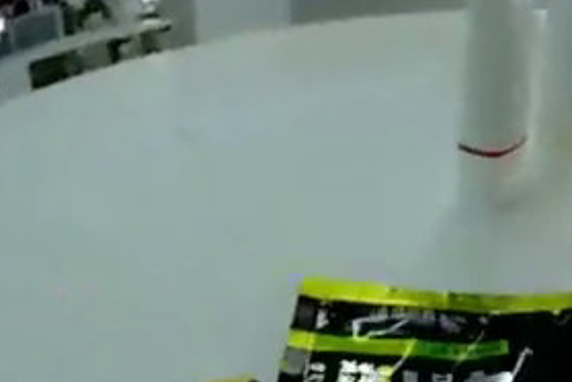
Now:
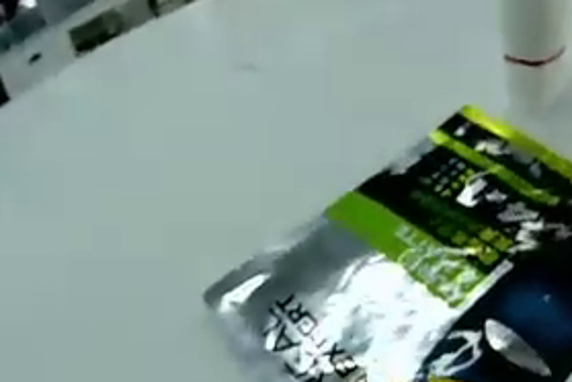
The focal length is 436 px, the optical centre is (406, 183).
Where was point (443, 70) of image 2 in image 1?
[392, 156]
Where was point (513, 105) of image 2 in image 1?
[460, 203]
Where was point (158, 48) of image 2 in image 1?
[108, 96]
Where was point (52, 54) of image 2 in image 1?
[8, 84]
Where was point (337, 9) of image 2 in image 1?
[289, 81]
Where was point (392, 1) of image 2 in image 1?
[347, 79]
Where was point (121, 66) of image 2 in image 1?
[67, 109]
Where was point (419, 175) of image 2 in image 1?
moved
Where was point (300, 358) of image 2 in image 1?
out of view
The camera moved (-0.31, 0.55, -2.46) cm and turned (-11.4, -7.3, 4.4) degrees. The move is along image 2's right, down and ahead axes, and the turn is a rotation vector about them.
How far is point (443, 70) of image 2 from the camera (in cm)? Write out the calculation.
Same point in image 1: (392, 156)
Lens distortion: small
With the camera's turn undone = (392, 156) rotated by (11.4, 7.3, -4.4) degrees = (443, 65)
Disparity in y = 65 - 70 = -5 px, too small to triangulate
Depth by eye ~ 29.4 cm
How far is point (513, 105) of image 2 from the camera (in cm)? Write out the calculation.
Same point in image 1: (460, 203)
Lens distortion: small
With the camera's turn undone = (460, 203) rotated by (11.4, 7.3, -4.4) degrees = (517, 108)
Disparity in x = 517 - 513 = 4 px, too small to triangulate
Depth by eye ~ 24.1 cm
